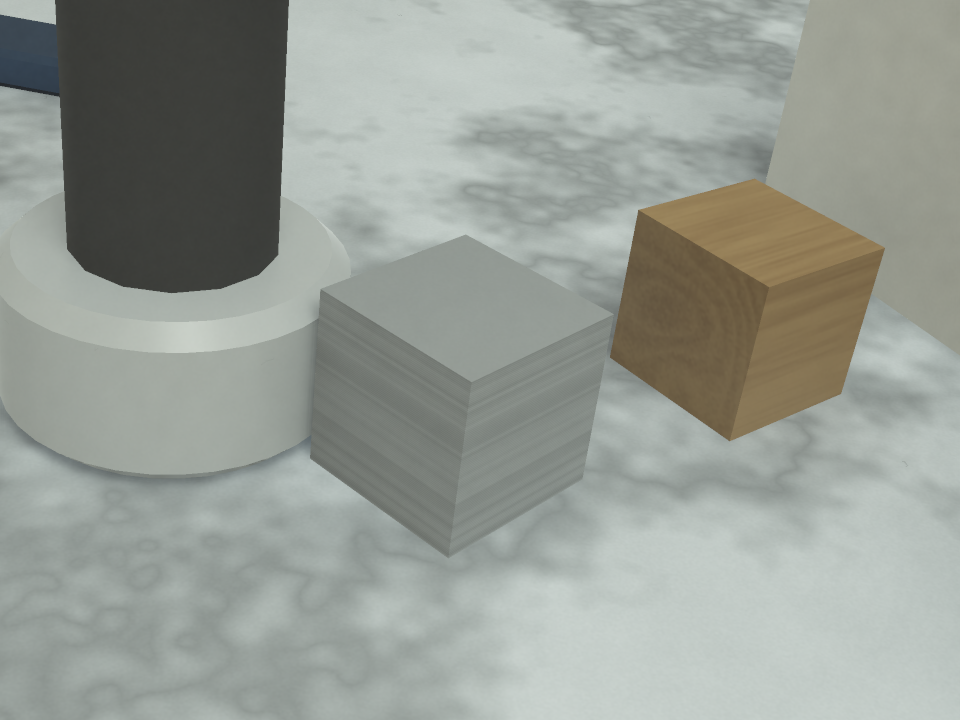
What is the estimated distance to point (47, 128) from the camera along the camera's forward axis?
394 millimetres

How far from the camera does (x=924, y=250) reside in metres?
0.347

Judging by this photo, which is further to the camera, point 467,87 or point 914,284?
point 467,87

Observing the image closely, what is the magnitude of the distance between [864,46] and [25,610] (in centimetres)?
24.4

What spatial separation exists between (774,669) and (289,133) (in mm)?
234

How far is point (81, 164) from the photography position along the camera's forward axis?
9.77 inches

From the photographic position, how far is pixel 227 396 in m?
0.255

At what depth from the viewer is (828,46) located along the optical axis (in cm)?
36.4

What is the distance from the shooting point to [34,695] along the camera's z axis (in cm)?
21.7

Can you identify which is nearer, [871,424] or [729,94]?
[871,424]

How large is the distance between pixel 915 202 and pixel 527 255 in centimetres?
9.8

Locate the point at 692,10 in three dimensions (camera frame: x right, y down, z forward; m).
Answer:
(0.085, -0.141, 0.559)

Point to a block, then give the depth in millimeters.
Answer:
(456, 389), 238 millimeters

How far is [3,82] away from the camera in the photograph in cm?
41.3

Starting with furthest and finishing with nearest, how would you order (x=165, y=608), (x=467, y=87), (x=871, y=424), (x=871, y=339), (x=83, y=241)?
(x=467, y=87) → (x=871, y=339) → (x=871, y=424) → (x=83, y=241) → (x=165, y=608)

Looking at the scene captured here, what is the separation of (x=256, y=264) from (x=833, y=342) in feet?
0.422

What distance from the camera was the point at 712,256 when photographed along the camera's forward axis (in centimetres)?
28.9

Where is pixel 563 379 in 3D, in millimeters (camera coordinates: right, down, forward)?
(15, 4, 258)
